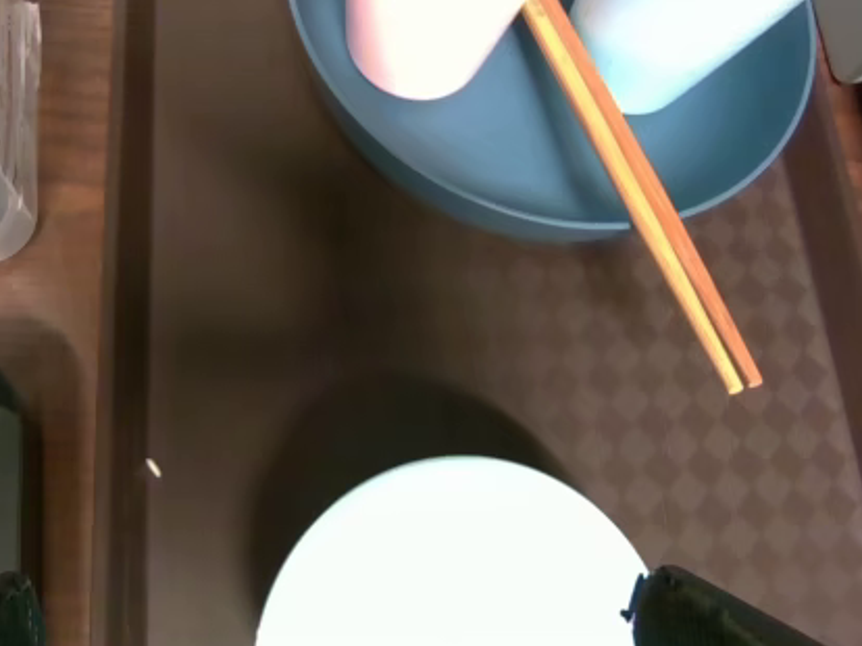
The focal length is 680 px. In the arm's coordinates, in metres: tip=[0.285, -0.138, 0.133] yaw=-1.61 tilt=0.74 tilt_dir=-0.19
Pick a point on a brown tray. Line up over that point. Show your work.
Brown tray: at (373, 338)
Spot straight below the gripper: (283, 584)
Offset right in the image ≈ 0.035 m
Offset up in the image ≈ 0.086 m
Image right, in the arm's axes = (cos(yaw), sin(yaw)) = (cos(-1.61), sin(-1.61)) = (-0.039, -0.999)
Image up, in the arm's axes = (-sin(yaw), cos(yaw)) = (0.999, -0.039)
Move = offset right · image right + offset up · image up = 0.035 · (-0.039, -0.999) + 0.086 · (0.999, -0.039) = (0.085, -0.038) m
Target = tip + move = (0.285, -0.138) + (0.085, -0.038) = (0.370, -0.176) m
Distance to move = √(0.085² + (-0.038)²) = 0.093 m
Lined up before moving (within 0.02 m)? 0.093 ≥ 0.02, so no
